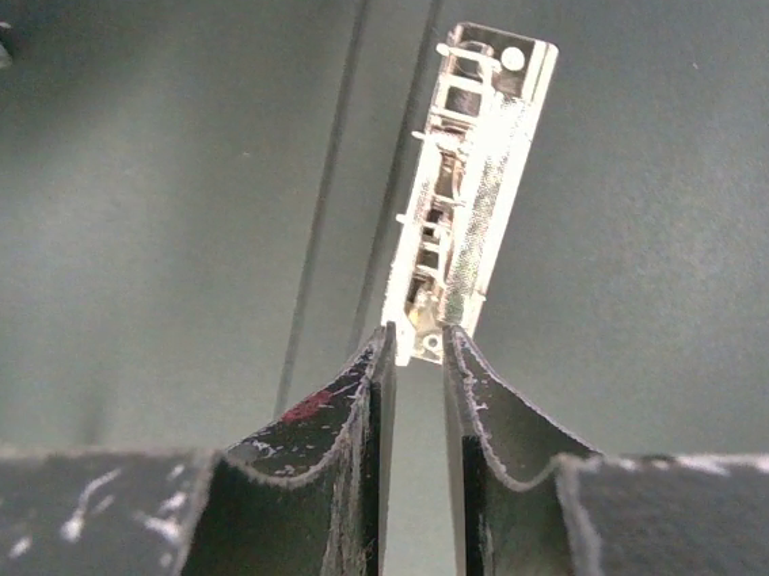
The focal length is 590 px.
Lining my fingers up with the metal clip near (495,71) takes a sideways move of 21 mm to the right.
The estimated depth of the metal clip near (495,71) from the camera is 163 mm.
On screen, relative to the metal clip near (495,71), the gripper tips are lower.
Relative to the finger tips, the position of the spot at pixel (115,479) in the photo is lower.
